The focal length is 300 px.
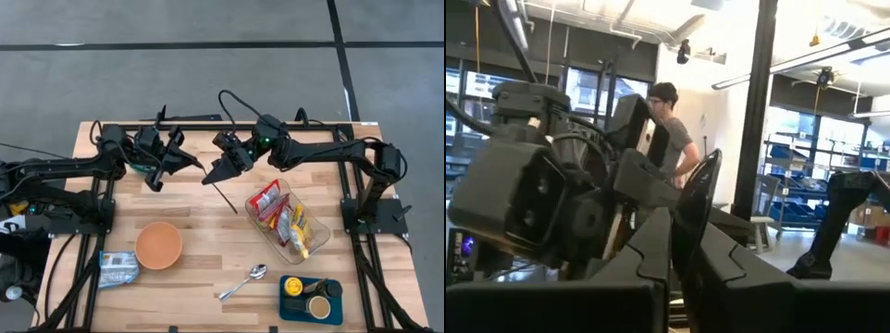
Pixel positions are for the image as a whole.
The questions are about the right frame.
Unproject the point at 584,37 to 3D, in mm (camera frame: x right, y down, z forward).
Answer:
(-1230, -1890, 4312)

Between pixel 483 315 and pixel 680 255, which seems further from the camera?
pixel 680 255

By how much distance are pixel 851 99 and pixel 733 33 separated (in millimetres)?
2239

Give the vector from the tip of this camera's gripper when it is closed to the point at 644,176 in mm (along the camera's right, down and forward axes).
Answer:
(-17, -14, 72)

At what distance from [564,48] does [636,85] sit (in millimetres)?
1160

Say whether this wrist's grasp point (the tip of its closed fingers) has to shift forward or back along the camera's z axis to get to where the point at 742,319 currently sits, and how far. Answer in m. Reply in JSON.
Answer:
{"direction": "back", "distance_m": 0.059}

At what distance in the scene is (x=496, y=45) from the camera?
398.8cm

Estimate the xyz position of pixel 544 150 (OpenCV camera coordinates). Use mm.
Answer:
(-65, -9, 154)

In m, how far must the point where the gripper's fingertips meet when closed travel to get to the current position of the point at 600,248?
0.083

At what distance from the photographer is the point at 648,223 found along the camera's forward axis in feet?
0.290

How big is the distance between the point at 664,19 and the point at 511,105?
13.796ft

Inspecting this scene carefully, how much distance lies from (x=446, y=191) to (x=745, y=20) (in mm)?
4671

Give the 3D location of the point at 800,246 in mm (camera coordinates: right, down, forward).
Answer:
(1700, 1031, 3949)

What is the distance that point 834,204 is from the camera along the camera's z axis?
0.700 meters

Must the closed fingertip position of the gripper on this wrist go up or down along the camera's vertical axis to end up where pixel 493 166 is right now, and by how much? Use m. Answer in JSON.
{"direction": "up", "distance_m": 0.020}

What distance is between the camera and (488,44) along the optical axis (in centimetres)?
394.9

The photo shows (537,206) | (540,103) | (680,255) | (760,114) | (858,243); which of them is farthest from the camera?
(858,243)

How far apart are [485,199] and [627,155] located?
0.080 metres

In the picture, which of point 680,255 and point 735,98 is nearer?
point 680,255

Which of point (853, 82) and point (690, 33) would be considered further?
point (853, 82)

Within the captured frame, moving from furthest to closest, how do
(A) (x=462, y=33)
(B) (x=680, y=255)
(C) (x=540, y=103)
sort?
1. (A) (x=462, y=33)
2. (C) (x=540, y=103)
3. (B) (x=680, y=255)

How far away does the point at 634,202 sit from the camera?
181 mm

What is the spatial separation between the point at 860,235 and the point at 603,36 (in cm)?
478.7

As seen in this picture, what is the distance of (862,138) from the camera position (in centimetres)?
483.7

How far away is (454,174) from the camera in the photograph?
3998 millimetres

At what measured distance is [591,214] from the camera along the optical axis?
0.577 feet

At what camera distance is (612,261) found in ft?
0.212
